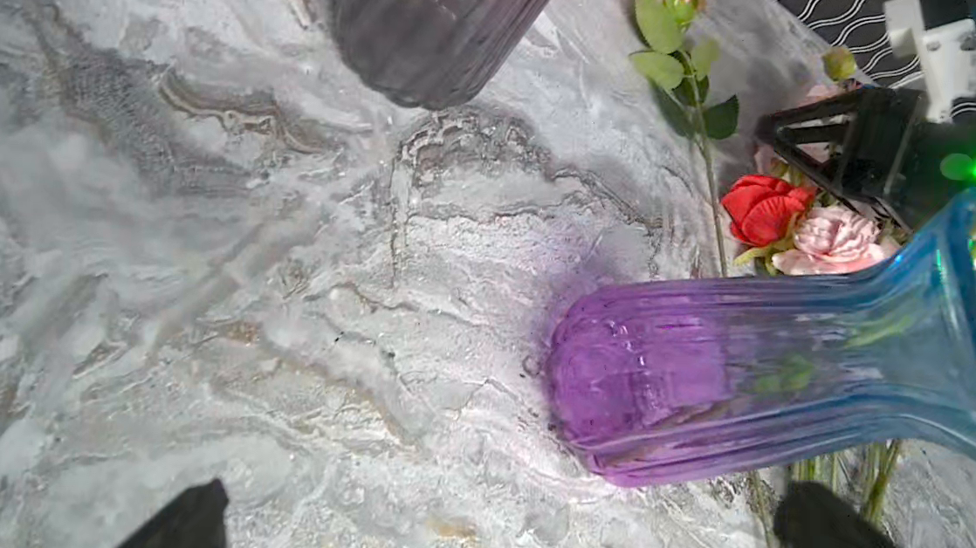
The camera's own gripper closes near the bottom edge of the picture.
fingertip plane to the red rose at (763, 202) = 367 mm.
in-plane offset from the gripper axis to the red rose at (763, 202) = Right by 210 mm / down by 136 mm.
